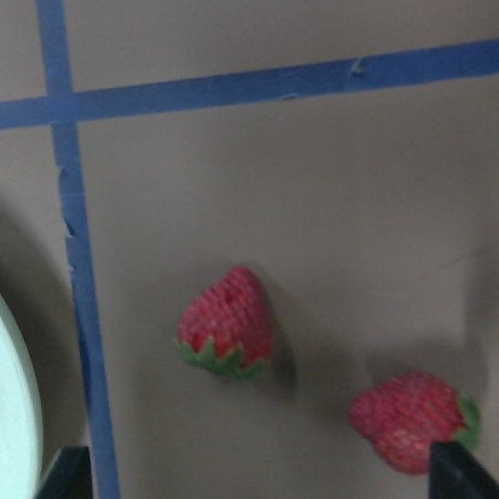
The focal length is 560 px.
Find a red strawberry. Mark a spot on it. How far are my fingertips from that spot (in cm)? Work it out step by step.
Where the fingertips would meet: pixel (257, 458), depth ≈ 16.0 cm
Red strawberry: pixel (412, 411), depth ≈ 16.8 cm
Forward = object depth - fingertip depth = 16.8 - 16.0 = 0.8 cm
Right of the fingertips ≈ 4.7 cm
Down from the fingertips ≈ -1.1 cm
Total distance = √(forward² + right² + down²) = √(0.8² + 4.7² + (-1.1)²) = 4.9 cm
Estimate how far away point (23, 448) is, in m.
0.219
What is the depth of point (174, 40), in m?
0.182
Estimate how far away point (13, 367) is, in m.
0.210
